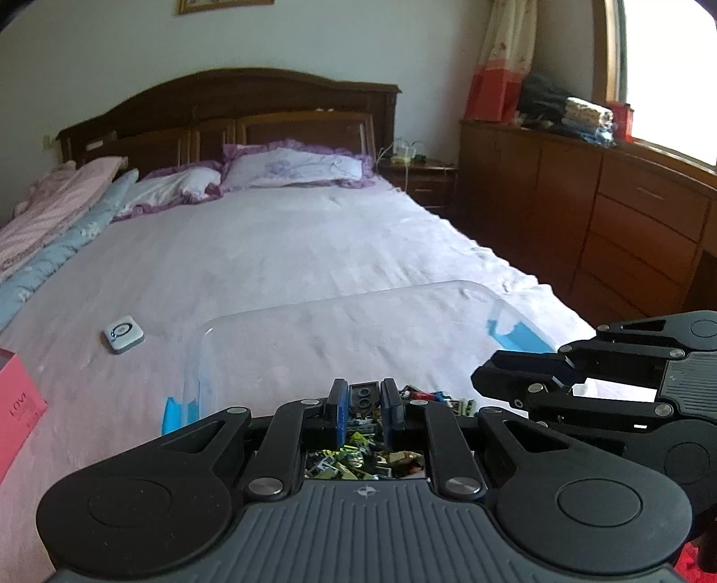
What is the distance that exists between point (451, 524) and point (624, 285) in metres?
1.423

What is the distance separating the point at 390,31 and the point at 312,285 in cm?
187.1

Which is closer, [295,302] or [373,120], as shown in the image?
[295,302]

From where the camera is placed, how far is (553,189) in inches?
52.58

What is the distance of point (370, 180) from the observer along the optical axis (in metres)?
1.497

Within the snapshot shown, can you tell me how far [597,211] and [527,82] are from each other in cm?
99.6

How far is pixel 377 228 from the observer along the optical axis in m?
0.934

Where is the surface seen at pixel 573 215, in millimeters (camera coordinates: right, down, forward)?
(926, -411, 1251)

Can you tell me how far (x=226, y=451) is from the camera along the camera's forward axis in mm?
73

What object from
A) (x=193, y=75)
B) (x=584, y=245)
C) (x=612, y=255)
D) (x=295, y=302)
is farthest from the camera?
(x=193, y=75)

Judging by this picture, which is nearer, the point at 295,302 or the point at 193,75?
the point at 295,302

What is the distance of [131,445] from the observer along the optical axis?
28.5 cm

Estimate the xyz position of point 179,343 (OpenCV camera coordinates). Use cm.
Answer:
(-28.2, 5.5, 45.1)

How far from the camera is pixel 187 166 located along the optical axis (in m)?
1.453

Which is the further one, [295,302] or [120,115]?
[120,115]

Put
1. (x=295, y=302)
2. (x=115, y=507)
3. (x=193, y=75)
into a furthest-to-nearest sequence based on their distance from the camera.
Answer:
(x=193, y=75) > (x=295, y=302) > (x=115, y=507)

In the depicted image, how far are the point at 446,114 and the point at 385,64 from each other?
523 millimetres

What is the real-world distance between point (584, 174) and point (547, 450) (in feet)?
4.978

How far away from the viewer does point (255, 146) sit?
1553 mm

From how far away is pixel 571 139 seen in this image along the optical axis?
1157mm

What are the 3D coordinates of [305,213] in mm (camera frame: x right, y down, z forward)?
(-199, -307, 1055)

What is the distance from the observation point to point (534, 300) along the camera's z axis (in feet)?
1.955

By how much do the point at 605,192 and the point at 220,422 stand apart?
4.900ft
